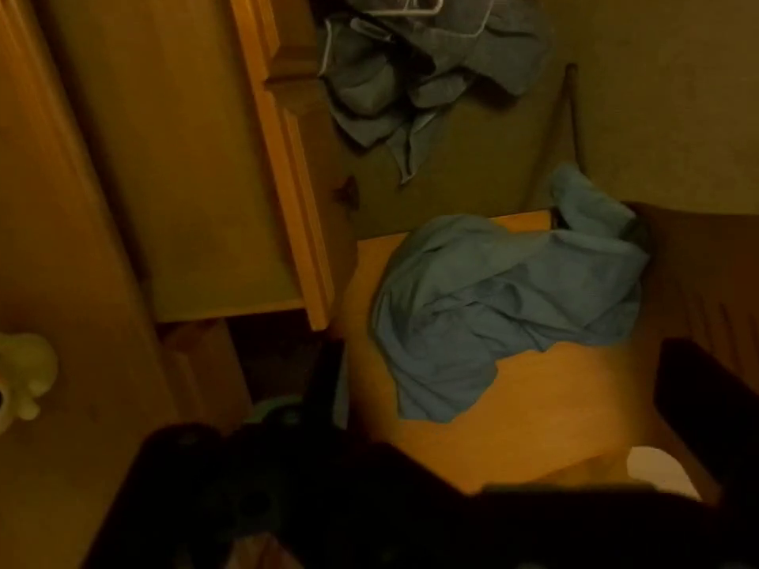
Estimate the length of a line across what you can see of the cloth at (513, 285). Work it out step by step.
Physical size ≈ 34.3 cm
Opposite edges: (380, 348), (639, 227)
Size in the image = √((639 - 380)² + (348 - 227)²) = 286 px
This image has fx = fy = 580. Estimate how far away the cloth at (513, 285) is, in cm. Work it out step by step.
Distance from the camera = focal length · physical size / size in the image = 580 · 34.3 / 286 = 69.6 cm
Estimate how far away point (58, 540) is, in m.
0.518
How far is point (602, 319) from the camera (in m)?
0.729
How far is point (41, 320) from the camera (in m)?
0.431
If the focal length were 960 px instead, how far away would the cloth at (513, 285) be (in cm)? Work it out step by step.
Distance from the camera = focal length · physical size / size in the image = 960 · 34.3 / 286 = 115.1 cm
